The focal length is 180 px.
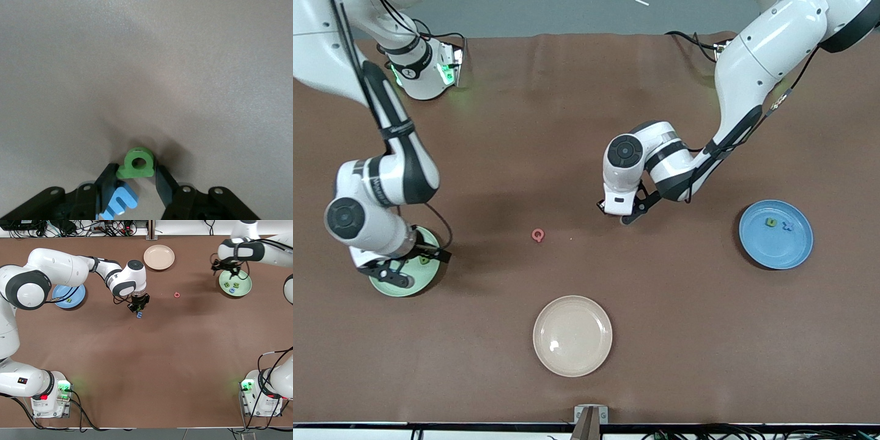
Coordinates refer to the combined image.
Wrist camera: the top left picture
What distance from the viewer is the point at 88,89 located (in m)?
0.139

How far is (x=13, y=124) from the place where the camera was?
15.1cm

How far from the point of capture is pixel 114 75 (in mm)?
135

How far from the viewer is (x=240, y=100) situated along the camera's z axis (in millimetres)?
131

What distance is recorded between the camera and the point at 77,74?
0.448ft

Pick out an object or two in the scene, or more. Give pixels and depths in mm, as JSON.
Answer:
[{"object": "green letter", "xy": [137, 164], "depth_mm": 149}]

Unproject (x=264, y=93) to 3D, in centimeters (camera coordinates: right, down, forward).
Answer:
(8.6, -1.3, 12.9)

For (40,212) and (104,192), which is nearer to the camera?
(40,212)

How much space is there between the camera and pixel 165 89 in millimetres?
134

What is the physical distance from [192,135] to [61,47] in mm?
121

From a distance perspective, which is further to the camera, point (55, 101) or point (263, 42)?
point (55, 101)

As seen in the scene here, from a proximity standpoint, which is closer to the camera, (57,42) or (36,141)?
(57,42)

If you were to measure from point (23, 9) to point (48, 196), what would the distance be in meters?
0.131

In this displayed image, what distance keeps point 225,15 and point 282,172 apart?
129 millimetres

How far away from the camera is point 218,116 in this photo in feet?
0.444

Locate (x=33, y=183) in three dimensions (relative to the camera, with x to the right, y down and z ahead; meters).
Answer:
(-0.106, 0.066, 0.163)

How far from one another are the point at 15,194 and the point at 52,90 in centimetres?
11.1

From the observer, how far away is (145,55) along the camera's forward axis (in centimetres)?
13.0
